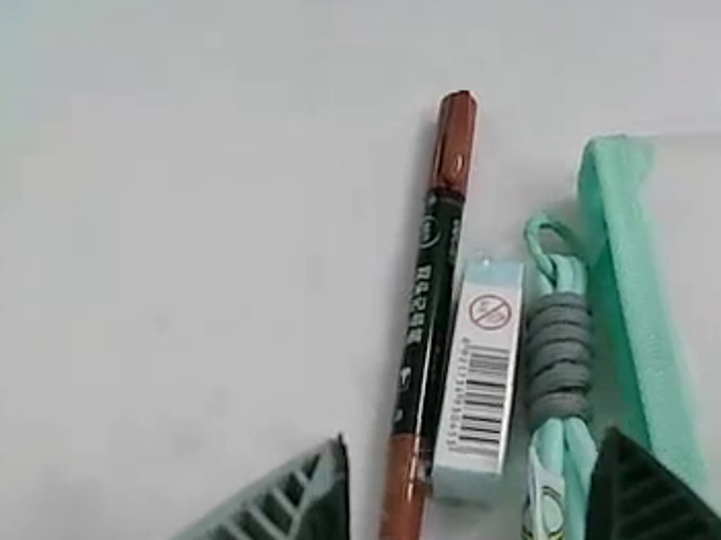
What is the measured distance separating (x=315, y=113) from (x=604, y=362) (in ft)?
0.413

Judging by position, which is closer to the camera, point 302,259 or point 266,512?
point 266,512

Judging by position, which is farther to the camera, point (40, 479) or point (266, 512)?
point (40, 479)

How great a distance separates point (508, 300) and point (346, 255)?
0.179 ft

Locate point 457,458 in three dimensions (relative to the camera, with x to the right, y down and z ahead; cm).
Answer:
(2.2, 4.3, 20.8)

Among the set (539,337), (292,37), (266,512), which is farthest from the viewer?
(292,37)

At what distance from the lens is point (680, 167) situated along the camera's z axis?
273mm

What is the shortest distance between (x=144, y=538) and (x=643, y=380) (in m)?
0.124

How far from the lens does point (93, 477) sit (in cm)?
23.5

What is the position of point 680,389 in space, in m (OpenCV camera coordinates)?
(0.073, 0.027, 0.209)

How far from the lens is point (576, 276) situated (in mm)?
244

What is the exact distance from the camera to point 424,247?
0.830 ft

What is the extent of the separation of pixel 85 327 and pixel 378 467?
0.094m

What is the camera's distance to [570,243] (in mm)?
258

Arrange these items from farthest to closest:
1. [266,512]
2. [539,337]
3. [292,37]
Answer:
[292,37], [539,337], [266,512]

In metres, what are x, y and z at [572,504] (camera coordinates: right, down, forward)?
(0.048, 0.053, 0.207)

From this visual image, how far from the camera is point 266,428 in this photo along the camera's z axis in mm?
237

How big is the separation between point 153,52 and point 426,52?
9.4cm

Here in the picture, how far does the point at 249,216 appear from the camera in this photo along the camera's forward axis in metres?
0.279

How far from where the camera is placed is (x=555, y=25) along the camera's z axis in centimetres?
31.4

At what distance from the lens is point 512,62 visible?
30.6cm
